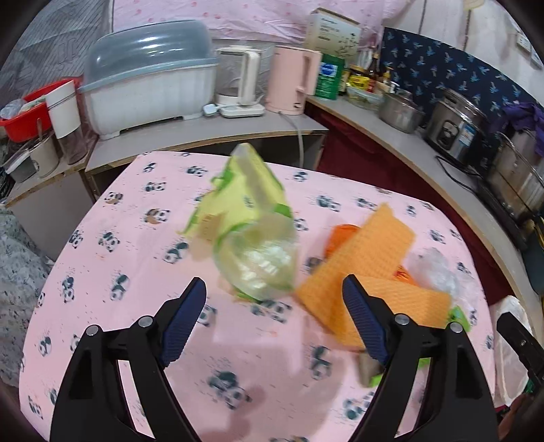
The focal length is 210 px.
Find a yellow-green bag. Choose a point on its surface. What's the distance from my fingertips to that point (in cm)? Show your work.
Where the fingertips would meet: at (272, 275), depth: about 13.1 cm
Yellow-green bag: at (250, 231), depth: about 16.5 cm
Ahead = object depth - fingertip depth = 16.5 - 13.1 = 3.4 cm
Right of the fingertips: about -1.7 cm
Down from the fingertips: about -2.6 cm
Total distance = sqrt(ahead^2 + right^2 + down^2) = sqrt(3.4^2 + (-1.7)^2 + (-2.6)^2) = 4.6 cm
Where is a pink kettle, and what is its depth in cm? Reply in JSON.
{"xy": [296, 78], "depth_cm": 54.9}
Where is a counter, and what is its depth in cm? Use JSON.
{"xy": [190, 133], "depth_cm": 46.5}
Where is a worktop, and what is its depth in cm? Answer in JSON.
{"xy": [129, 258], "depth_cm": 19.9}
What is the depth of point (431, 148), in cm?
58.4
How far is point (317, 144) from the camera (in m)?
0.638
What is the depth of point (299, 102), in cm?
62.2
